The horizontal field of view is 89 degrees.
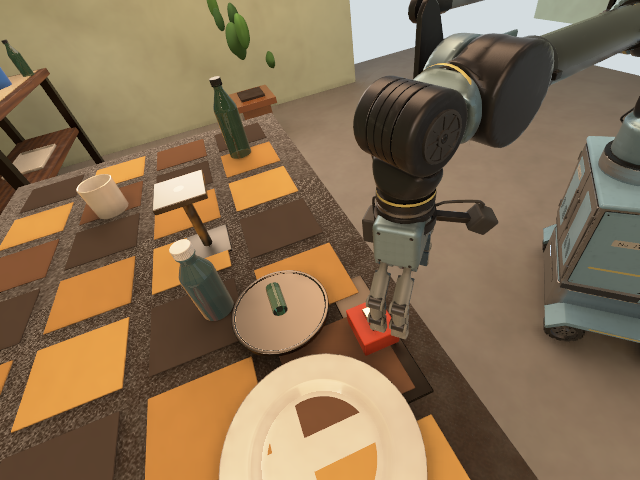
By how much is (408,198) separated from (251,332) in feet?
1.189

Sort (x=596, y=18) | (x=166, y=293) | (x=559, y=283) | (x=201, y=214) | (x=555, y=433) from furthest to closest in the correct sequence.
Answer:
(x=559, y=283) > (x=555, y=433) > (x=201, y=214) > (x=166, y=293) > (x=596, y=18)

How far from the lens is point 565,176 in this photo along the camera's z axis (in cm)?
191.3

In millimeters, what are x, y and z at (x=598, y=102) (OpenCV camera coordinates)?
(2115, -1044, 2473)

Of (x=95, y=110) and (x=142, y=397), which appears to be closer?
(x=142, y=397)

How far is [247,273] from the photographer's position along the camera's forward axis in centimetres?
68.1

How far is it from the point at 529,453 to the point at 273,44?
11.359 feet

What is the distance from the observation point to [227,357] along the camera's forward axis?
547 millimetres

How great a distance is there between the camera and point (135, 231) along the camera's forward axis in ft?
2.769

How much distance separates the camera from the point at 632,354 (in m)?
1.160

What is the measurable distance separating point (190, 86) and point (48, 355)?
3.077 m

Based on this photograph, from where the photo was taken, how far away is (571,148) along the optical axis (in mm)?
2103

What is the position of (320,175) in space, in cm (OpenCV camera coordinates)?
(0.4, -46.1, 232.9)

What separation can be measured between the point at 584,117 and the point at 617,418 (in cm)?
218.4

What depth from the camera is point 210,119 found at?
10.905ft

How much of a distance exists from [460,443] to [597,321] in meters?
1.040

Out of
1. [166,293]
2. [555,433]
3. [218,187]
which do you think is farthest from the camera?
[555,433]

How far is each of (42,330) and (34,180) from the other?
1886 millimetres

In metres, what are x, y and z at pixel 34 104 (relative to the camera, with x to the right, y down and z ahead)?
(-2.424, -1.151, 2.766)

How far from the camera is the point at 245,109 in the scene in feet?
8.571

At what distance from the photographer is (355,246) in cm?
69.0

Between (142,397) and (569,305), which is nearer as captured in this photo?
(142,397)

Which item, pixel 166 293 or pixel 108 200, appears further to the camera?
pixel 108 200
